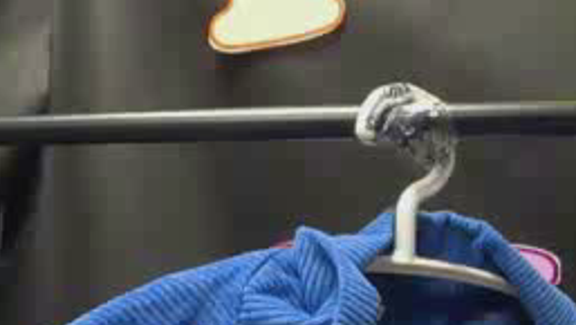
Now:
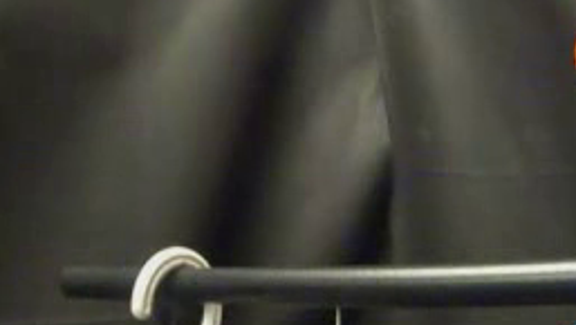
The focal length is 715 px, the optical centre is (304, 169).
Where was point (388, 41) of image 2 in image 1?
[64, 7]
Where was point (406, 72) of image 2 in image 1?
[74, 33]
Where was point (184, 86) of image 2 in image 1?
out of view
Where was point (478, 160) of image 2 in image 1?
[114, 112]
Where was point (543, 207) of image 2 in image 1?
[160, 152]
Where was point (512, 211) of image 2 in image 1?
[135, 155]
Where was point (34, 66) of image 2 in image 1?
out of view
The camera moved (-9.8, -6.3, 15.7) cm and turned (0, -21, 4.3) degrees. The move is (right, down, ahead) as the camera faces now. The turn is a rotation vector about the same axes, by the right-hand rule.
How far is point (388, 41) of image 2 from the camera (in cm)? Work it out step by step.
Same point in image 1: (64, 7)
Lens distortion: too large to triangulate
Estimated depth ≈ 83.0 cm
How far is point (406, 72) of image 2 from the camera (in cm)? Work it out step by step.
Same point in image 1: (74, 33)
Lens distortion: too large to triangulate
Estimated depth ≈ 80.7 cm
